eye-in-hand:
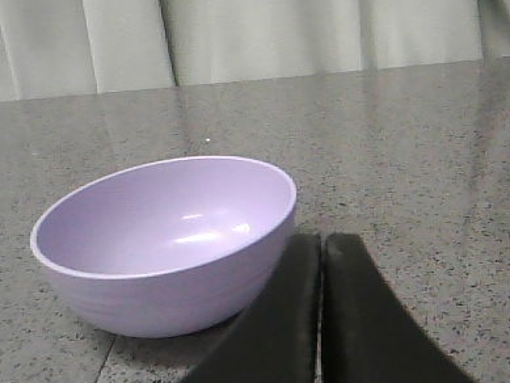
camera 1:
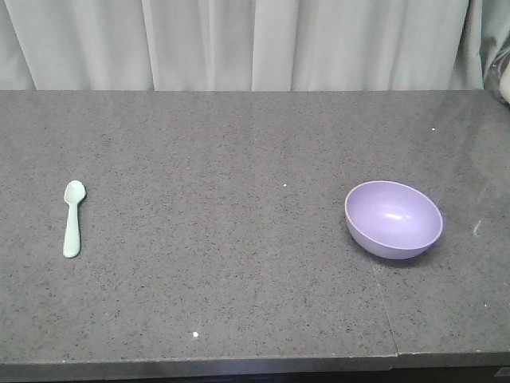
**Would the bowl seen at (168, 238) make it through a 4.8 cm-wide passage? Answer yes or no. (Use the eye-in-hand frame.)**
No.

